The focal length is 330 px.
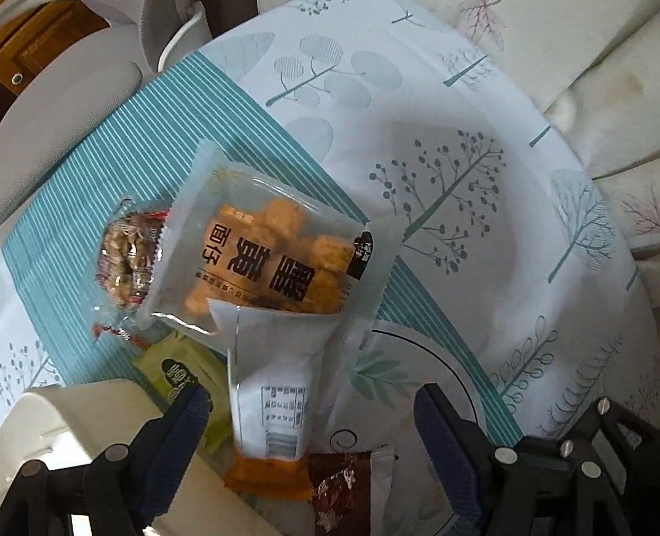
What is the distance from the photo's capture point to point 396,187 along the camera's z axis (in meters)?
0.201

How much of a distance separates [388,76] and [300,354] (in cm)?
20.9

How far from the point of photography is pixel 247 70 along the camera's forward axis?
203mm

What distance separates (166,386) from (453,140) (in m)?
0.246

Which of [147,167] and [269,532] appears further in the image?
[147,167]

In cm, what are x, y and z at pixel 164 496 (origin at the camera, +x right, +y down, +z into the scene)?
(-4.4, 6.0, 6.3)

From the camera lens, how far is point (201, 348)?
0.529 feet

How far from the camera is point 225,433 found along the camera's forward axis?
6.27 inches

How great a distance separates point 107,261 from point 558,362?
314mm

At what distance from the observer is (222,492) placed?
0.144 metres

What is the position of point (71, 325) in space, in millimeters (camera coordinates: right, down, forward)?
(-173, 34, 166)

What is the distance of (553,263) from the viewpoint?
8.25 inches

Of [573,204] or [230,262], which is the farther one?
[573,204]

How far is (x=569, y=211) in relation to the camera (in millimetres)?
218

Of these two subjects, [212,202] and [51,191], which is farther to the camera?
[51,191]

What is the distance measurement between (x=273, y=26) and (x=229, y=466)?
1.061 feet

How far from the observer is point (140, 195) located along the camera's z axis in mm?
183

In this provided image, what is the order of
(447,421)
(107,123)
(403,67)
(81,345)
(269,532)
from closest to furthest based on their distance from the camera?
(447,421) < (269,532) < (81,345) < (107,123) < (403,67)

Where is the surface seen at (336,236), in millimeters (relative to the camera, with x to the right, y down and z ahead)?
(3, -15, 152)

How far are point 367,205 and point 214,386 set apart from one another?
0.451ft

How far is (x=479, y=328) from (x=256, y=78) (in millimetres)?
230

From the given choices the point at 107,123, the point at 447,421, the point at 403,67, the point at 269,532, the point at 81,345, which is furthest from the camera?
the point at 403,67

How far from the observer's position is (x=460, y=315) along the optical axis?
0.641ft
